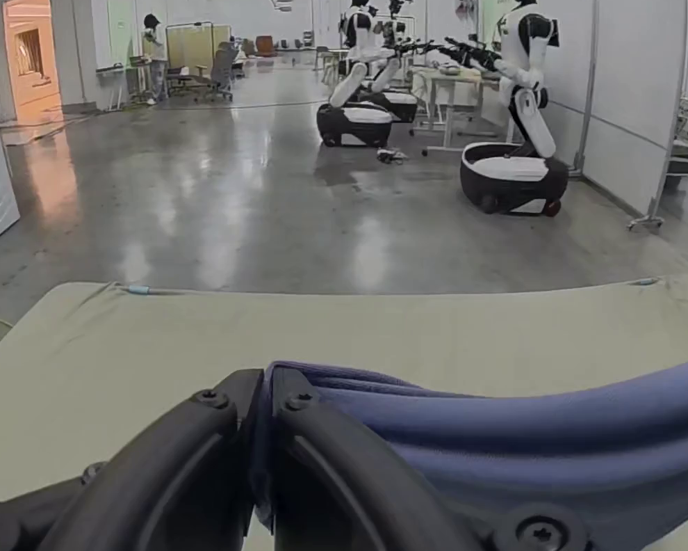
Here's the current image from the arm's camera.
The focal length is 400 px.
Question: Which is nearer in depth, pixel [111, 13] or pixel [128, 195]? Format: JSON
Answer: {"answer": "pixel [128, 195]"}

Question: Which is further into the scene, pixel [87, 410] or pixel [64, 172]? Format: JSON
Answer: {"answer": "pixel [64, 172]"}

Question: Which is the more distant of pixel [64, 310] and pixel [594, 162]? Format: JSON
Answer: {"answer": "pixel [594, 162]"}

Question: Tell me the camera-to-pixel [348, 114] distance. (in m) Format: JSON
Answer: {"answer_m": 3.45}

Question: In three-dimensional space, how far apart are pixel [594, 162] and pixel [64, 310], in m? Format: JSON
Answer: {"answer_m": 3.69}

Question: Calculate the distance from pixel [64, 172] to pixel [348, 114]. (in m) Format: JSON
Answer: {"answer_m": 2.77}

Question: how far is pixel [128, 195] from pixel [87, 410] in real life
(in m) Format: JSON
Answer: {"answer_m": 2.46}

